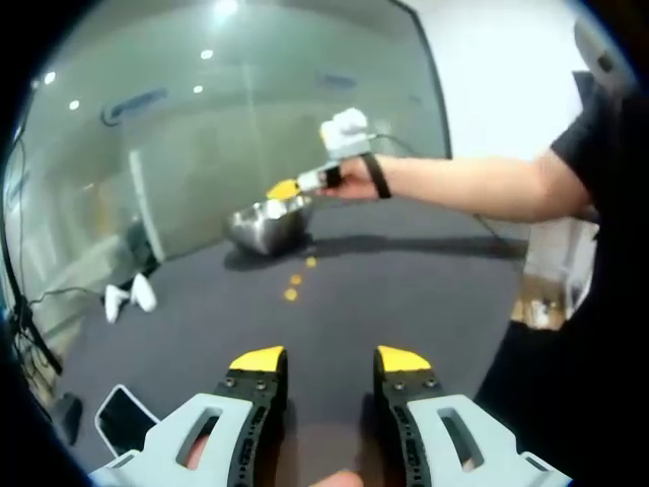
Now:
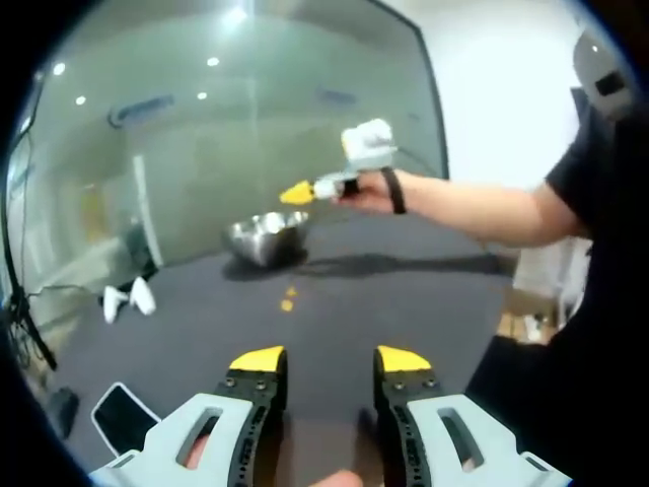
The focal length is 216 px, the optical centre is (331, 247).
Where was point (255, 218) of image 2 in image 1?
[255, 205]
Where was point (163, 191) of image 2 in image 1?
[162, 185]
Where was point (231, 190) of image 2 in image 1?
[231, 179]
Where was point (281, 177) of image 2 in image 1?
[282, 163]
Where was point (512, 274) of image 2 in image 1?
[523, 260]
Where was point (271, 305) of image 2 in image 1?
[273, 296]
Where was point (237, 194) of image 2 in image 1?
[238, 183]
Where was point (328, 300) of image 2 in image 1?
[332, 288]
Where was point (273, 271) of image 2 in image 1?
[276, 258]
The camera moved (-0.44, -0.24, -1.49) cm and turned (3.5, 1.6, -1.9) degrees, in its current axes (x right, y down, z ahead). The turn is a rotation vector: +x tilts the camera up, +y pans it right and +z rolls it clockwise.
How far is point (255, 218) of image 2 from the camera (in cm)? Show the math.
Same point in image 1: (255, 205)
Lens distortion: small
With the camera's turn undone = (255, 205) rotated by (-3.5, -1.6, 1.9) degrees = (250, 216)
Parallax in x = 250 - 255 = -5 px, too small to triangulate
Estimated depth ≈ 52.7 cm
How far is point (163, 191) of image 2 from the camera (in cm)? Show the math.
Same point in image 1: (162, 185)
Lens distortion: too large to triangulate
Estimated depth ≈ 50.3 cm
